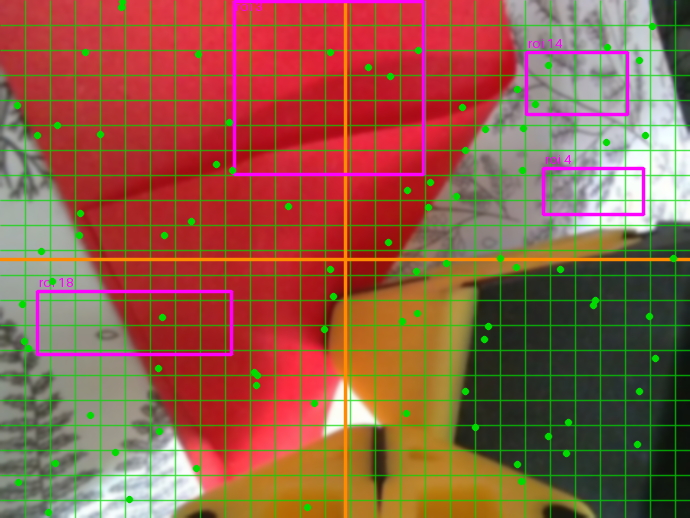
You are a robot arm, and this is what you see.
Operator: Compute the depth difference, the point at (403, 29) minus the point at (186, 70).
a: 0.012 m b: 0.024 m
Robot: b
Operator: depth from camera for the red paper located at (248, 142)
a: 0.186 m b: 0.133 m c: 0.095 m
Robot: c
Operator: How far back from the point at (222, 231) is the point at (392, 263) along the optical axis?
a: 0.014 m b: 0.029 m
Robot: b
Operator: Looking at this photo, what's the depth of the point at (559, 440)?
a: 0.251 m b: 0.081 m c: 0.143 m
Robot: b
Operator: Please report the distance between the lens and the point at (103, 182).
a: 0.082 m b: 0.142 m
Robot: a
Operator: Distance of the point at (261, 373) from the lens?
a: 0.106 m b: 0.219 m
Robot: a
